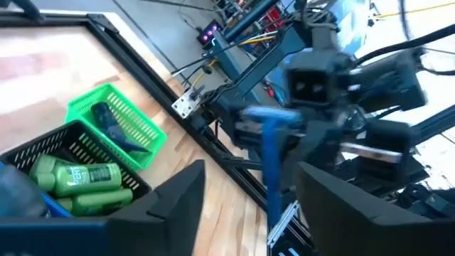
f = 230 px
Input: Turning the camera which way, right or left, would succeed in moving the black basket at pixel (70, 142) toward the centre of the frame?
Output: Left.
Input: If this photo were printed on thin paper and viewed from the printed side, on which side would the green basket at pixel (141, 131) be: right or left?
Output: Left.
